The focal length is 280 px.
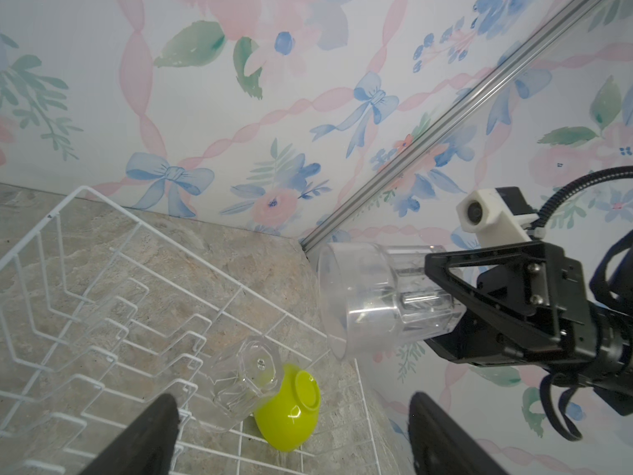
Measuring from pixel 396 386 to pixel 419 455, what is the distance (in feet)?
2.43

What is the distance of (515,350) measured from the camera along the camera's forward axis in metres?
0.21

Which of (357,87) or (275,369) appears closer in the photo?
(275,369)

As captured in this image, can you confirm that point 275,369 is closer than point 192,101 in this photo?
Yes

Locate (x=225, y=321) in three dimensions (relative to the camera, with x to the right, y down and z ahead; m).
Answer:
(-0.156, 0.133, 0.459)

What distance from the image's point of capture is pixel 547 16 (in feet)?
2.11

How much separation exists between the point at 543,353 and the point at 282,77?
433mm

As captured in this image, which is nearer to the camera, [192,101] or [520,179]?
[192,101]

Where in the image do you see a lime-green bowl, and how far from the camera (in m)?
(288, 412), 0.364 m

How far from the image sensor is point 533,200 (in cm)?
64.8

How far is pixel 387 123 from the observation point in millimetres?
654

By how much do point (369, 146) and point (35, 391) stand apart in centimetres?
68.3

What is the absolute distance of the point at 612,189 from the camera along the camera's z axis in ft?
1.93

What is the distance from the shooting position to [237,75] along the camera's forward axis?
395 mm

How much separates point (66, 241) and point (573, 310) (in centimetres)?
50.2

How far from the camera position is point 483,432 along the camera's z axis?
0.64 metres

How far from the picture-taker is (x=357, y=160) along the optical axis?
709 mm

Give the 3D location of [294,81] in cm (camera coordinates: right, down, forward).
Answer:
(-3.8, -23.0, 45.0)
